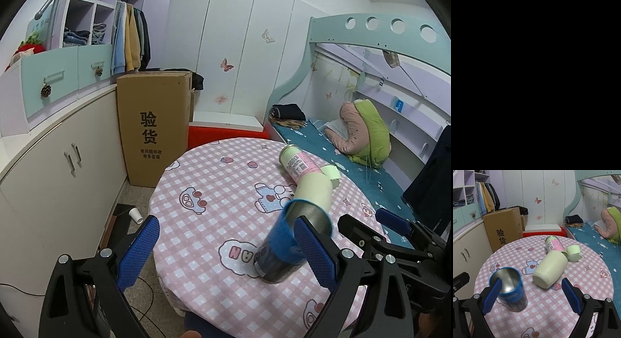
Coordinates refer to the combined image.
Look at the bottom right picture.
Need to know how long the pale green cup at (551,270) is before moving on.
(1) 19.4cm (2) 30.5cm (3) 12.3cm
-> (3)
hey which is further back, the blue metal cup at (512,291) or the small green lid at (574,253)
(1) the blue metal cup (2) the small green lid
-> (2)
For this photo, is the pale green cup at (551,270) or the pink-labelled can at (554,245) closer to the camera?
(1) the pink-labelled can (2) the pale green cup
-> (2)
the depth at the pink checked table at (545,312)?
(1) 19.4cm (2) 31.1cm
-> (1)
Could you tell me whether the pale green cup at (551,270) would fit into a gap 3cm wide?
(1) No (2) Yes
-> (1)
